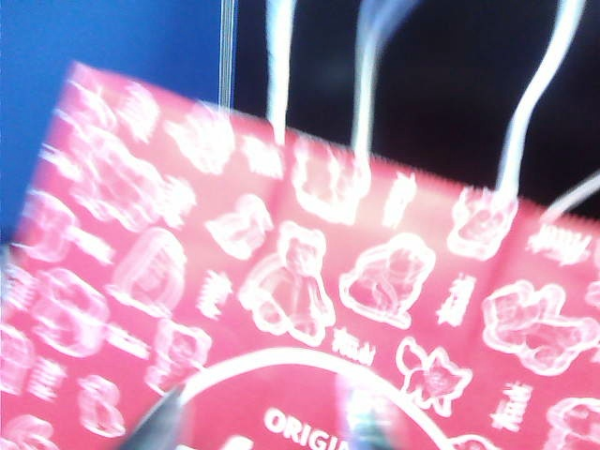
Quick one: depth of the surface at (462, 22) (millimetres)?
The camera is 249 mm from the surface at (462, 22).

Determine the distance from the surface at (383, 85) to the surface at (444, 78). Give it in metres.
It comes to 0.040 m.

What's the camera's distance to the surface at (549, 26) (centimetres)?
Around 22.9 cm.

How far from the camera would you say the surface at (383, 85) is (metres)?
0.286 m.

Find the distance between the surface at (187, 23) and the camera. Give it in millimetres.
580 mm, roughly.

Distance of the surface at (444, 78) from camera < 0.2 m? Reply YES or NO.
NO

